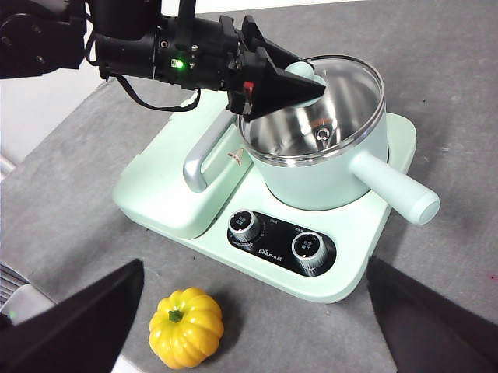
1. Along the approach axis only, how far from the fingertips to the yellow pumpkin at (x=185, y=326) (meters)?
0.183 m or so.
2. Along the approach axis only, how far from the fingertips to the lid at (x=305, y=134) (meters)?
0.288 m or so.
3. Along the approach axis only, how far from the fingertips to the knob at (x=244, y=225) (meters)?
0.247 m or so.
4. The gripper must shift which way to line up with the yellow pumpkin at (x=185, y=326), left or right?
From what I can see, left.
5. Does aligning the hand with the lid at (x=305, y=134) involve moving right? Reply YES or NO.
YES
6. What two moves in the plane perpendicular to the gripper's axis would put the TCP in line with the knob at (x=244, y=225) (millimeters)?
Move the gripper 12 mm to the left and 113 mm down.
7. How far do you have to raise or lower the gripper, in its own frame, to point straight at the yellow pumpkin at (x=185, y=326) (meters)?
It's 0.197 m down.
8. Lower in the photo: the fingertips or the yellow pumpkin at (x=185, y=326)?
The yellow pumpkin at (x=185, y=326) is lower in the photo.
